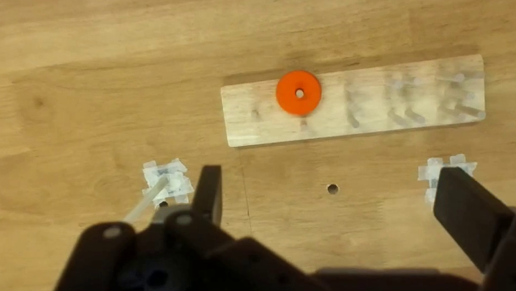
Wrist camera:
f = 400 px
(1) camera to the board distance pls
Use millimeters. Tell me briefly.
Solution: Seen from the camera, the board lies at a depth of 352 millimeters.
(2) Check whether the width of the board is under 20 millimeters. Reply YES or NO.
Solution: NO
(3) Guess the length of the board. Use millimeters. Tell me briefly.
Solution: From one end to the other, the board is roughly 217 millimeters.
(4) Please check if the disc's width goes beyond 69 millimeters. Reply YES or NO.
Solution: NO
